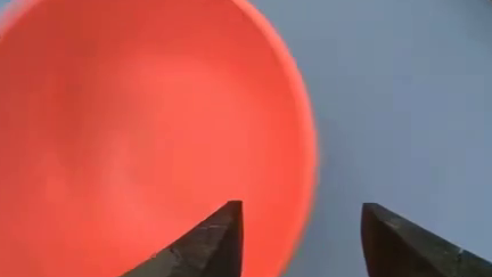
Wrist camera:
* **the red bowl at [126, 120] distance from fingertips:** 5.1 inches
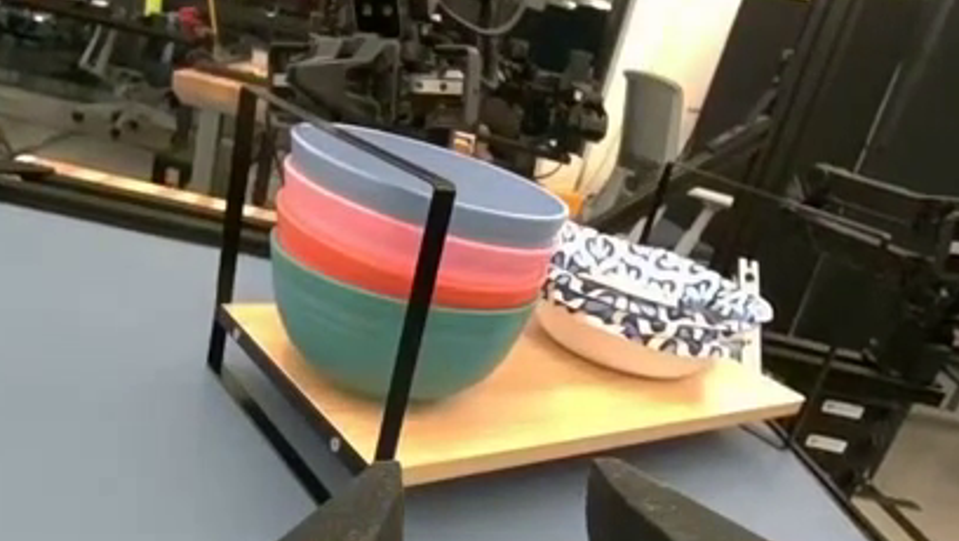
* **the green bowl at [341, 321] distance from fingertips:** 10.3 inches
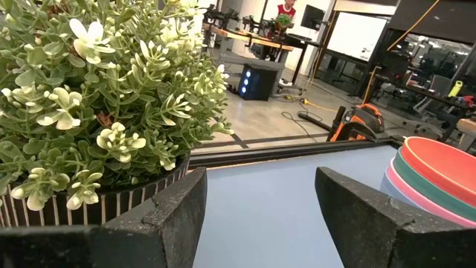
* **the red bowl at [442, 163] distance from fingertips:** 16.3 inches
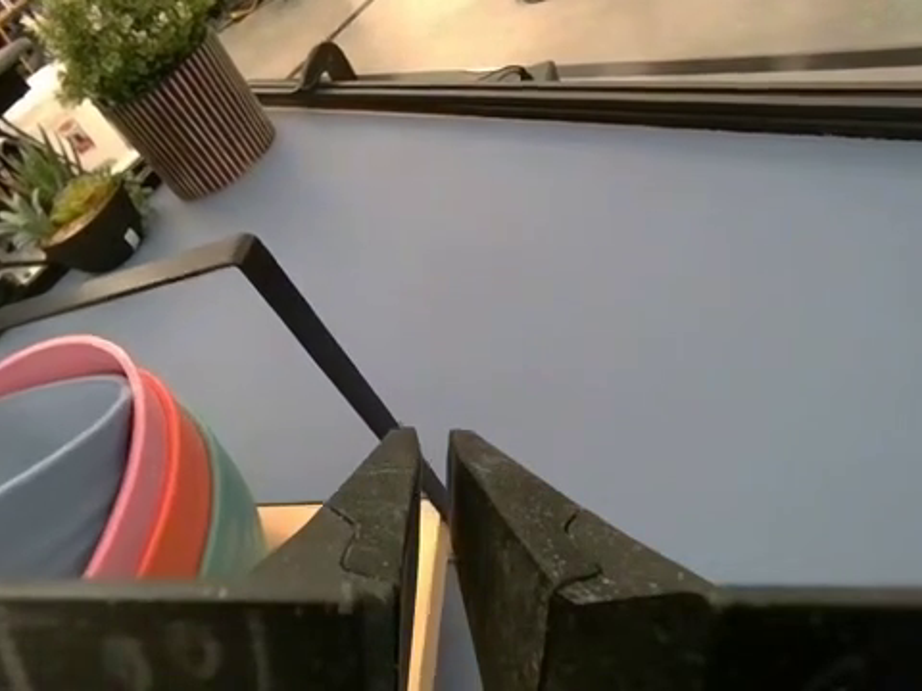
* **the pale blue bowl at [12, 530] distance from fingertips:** 3.7 inches
